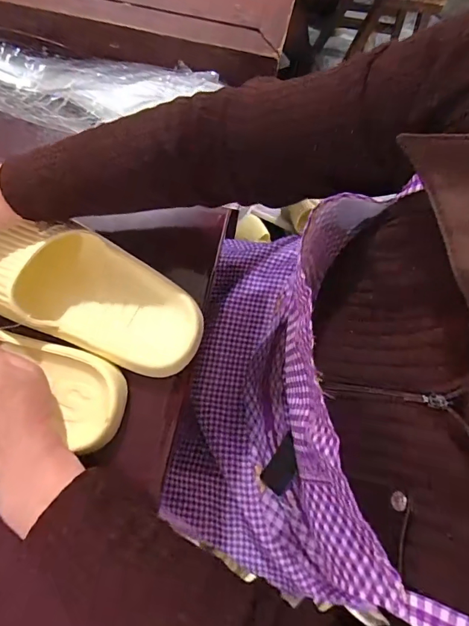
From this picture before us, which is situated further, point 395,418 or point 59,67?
point 59,67

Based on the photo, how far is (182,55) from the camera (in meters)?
0.416

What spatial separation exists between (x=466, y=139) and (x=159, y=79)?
32.7 cm

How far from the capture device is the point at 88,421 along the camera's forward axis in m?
0.364

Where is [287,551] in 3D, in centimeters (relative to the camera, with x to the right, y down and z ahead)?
(5.3, 23.5, 50.7)

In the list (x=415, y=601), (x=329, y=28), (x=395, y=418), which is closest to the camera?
(x=415, y=601)

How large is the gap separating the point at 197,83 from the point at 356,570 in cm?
39.7

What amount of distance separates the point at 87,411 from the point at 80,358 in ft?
0.144

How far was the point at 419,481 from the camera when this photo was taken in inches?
9.53

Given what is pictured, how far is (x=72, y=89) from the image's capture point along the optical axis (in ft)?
1.381

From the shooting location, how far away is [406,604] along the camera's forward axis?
226 mm

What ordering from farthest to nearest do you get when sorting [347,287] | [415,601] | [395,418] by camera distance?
[347,287] → [395,418] → [415,601]

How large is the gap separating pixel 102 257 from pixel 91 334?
0.068 meters

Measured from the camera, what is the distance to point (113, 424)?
363 mm

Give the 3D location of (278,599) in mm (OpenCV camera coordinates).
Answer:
(28, 183, 333)

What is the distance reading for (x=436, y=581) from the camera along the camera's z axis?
0.231 metres

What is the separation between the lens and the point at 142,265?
39.4 cm

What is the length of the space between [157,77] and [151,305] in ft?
0.772

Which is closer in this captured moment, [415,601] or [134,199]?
[415,601]

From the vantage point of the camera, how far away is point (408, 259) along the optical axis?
0.783ft

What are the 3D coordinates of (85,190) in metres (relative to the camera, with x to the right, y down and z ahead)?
(-0.125, -0.105, 0.333)

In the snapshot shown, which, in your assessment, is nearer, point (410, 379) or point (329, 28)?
point (410, 379)

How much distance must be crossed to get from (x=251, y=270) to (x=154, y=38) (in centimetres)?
32.9
